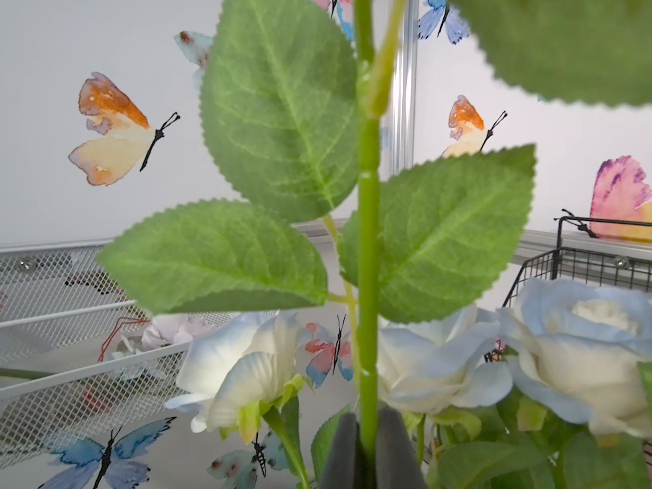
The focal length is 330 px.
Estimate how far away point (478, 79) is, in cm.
48.6
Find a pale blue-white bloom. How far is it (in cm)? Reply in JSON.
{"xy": [582, 332], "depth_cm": 13.8}
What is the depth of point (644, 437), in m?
0.128
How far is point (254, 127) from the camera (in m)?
0.077
